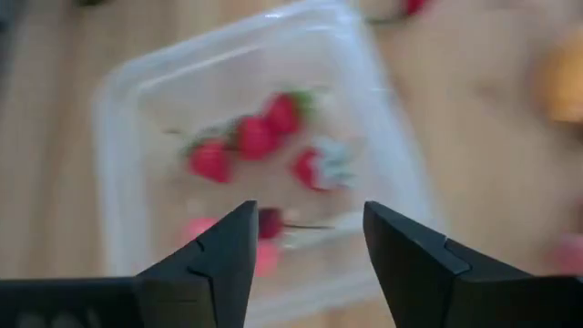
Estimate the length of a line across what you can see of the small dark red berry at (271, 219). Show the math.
Actual size ≈ 2.0 cm
Edges: (271, 208), (271, 238)
Size in the image = 238 - 208 = 30 px
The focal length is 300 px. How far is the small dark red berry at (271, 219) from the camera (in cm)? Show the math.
Distance from the camera = focal length * actual size / size in the image = 300 * 2.0 / 30 = 20.0 cm
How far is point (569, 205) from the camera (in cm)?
19.0
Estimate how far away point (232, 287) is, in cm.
7.2
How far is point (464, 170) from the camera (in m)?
0.21
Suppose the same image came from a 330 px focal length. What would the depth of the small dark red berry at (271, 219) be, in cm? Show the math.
Distance from the camera = focal length * actual size / size in the image = 330 * 2.0 / 30 = 22.0 cm
